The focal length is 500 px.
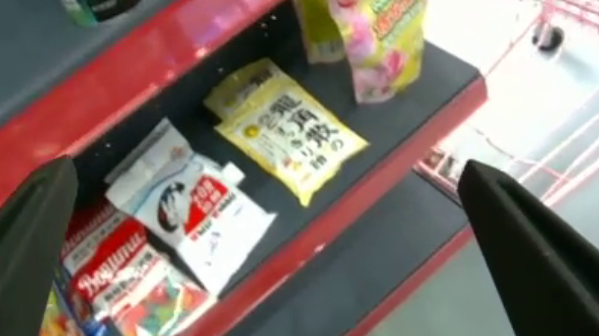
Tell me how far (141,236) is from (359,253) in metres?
0.55

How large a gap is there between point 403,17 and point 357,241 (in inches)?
20.48

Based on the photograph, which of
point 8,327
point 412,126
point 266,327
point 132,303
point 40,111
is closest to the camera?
point 8,327

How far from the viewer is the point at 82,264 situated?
2.199 ft

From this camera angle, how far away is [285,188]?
720 millimetres

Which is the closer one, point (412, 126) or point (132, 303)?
point (132, 303)

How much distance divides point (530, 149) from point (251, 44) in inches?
30.58

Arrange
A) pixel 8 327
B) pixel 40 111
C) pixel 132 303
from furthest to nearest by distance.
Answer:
pixel 132 303, pixel 40 111, pixel 8 327

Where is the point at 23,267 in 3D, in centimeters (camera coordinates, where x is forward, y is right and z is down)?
(8.8, -5.2, 1.9)

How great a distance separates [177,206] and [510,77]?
1.02 m

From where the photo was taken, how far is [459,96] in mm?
783

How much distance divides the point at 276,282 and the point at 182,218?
15.6cm

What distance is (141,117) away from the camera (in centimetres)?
75.7

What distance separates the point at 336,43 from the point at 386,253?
473 millimetres

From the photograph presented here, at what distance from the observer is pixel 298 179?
0.71 metres

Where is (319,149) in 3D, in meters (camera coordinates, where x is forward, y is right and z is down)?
(0.728, 0.026, -0.025)

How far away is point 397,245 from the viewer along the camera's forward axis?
42.35 inches

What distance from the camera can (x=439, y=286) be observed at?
3.660 ft

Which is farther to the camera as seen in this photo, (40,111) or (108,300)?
(108,300)

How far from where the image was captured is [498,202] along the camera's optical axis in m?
0.12

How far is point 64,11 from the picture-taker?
336 millimetres

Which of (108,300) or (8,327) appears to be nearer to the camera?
(8,327)

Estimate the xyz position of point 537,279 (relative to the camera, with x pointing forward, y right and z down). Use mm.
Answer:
(100, 44, 21)
